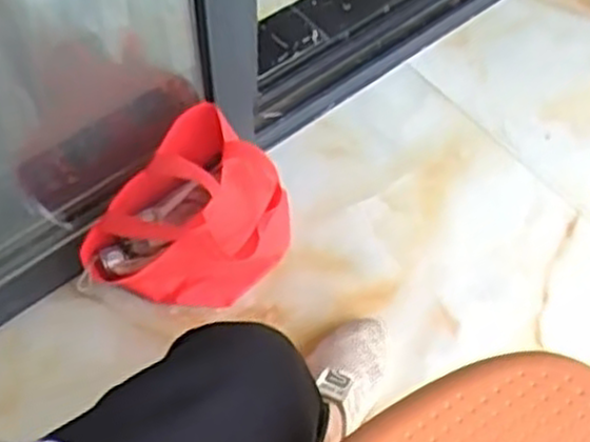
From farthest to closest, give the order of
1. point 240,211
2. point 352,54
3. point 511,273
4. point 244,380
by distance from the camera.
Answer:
1. point 352,54
2. point 511,273
3. point 240,211
4. point 244,380

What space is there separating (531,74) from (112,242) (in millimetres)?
650

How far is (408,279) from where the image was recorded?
998mm

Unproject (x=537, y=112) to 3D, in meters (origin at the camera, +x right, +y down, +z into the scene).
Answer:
(0.340, -0.153, 1.126)

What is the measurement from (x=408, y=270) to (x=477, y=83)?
31.5cm

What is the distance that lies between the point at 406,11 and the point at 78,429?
92.4 cm

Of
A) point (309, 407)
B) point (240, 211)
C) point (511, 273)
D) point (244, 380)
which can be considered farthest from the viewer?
point (511, 273)

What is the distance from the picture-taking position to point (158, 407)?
1.375 feet

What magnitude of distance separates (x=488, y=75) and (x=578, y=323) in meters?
0.39

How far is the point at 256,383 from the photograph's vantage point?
1.418 feet

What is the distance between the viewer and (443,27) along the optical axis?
3.929 feet

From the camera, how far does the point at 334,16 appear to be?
117.6 cm

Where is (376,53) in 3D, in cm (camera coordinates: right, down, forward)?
(11.6, -23.9, 115.2)

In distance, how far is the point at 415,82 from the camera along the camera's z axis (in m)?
1.14

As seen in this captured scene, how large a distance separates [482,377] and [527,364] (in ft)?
0.09

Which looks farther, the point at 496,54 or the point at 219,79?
the point at 496,54

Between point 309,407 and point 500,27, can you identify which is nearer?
point 309,407

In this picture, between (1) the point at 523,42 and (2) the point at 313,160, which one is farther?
(1) the point at 523,42

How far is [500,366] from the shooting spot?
0.44 m

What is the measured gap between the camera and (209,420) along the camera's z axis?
1.369ft

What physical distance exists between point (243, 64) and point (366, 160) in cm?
22.9

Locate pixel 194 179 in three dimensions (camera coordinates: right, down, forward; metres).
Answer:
(-0.105, -0.044, 0.853)

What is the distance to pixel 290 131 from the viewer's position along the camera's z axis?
1077mm
